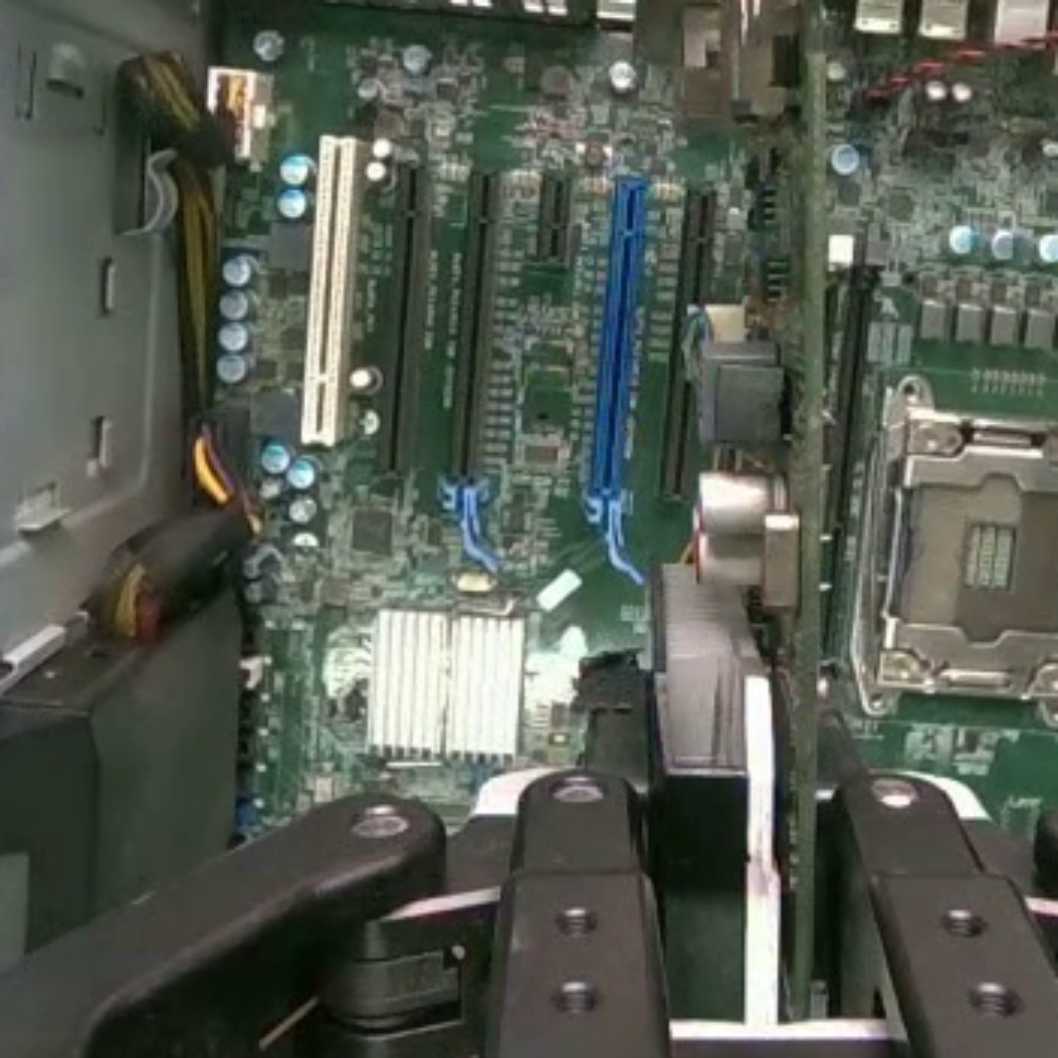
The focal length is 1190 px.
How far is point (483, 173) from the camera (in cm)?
33.6
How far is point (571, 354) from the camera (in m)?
0.346
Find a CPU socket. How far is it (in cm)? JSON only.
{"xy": [990, 532], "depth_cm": 35.2}
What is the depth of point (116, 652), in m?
0.268
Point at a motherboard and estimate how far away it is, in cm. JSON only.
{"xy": [486, 254], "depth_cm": 33.9}
